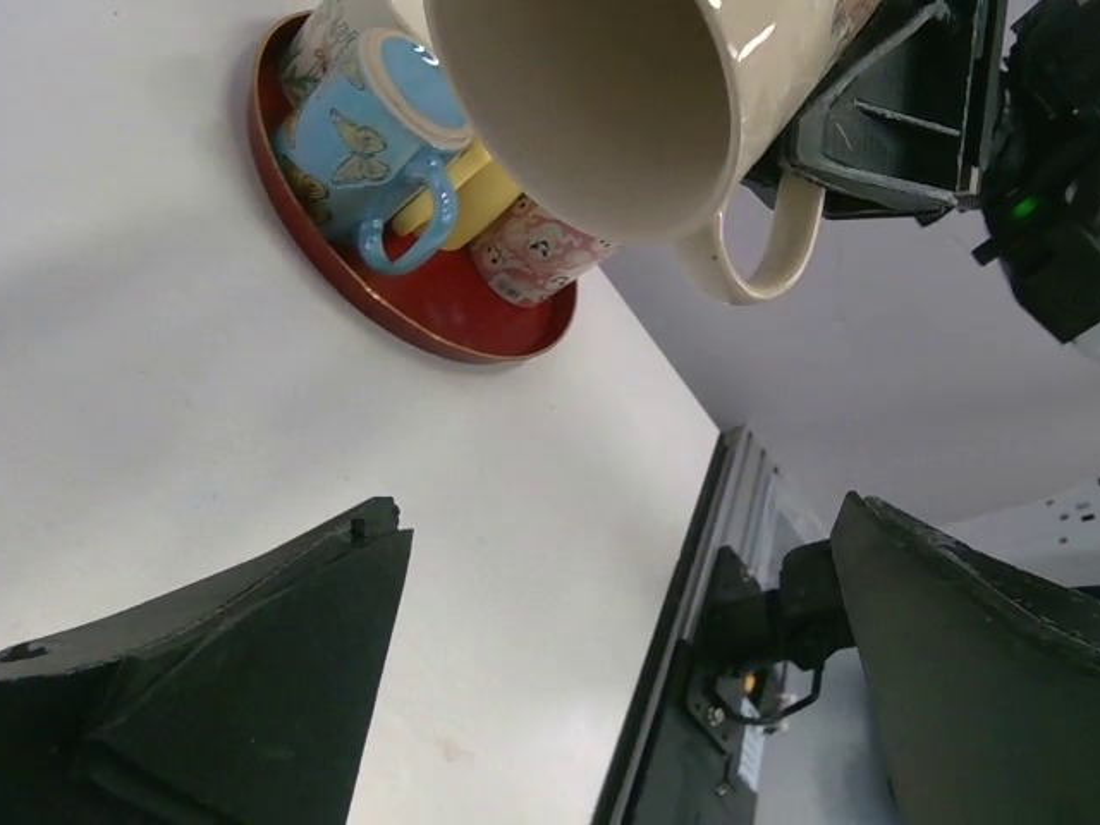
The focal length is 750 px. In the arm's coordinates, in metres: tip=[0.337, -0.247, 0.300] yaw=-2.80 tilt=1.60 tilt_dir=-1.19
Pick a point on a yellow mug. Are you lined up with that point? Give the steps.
Yellow mug: pixel (487, 188)
Spot straight below the gripper: (95, 784)
Offset right in the picture ≈ 0.047 m
Offset up in the picture ≈ 0.396 m
Picture right, in the arm's axes = (cos(yaw), sin(yaw)) = (cos(-2.80), sin(-2.80)) = (-0.942, -0.335)
Picture up, in the arm's axes = (-sin(yaw), cos(yaw)) = (0.335, -0.942)
Move = offset right * picture right + offset up * picture up = 0.047 * (-0.942, -0.335) + 0.396 * (0.335, -0.942) = (0.088, -0.389) m
Goal = tip + move = (0.337, -0.247) + (0.088, -0.389) = (0.425, -0.636) m
Length of the move = sqrt(0.088^2 + (-0.389)^2) = 0.399 m
Lined up (within 0.02 m)? 0.399 >= 0.02, so no
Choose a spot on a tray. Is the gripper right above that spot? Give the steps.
Tray: pixel (435, 305)
Spot straight below the gripper: (95, 784)
Offset right in the picture ≈ 0.071 m
Offset up in the picture ≈ 0.349 m
Picture right, in the arm's axes = (cos(yaw), sin(yaw)) = (cos(-2.80), sin(-2.80)) = (-0.942, -0.335)
Picture up, in the arm's axes = (-sin(yaw), cos(yaw)) = (0.335, -0.942)
Move = offset right * picture right + offset up * picture up = 0.071 * (-0.942, -0.335) + 0.349 * (0.335, -0.942) = (0.050, -0.353) m
Goal = tip + move = (0.337, -0.247) + (0.050, -0.353) = (0.387, -0.600) m
Length of the move = sqrt(0.050^2 + (-0.353)^2) = 0.357 m
Lined up (within 0.02 m)? 0.357 >= 0.02, so no
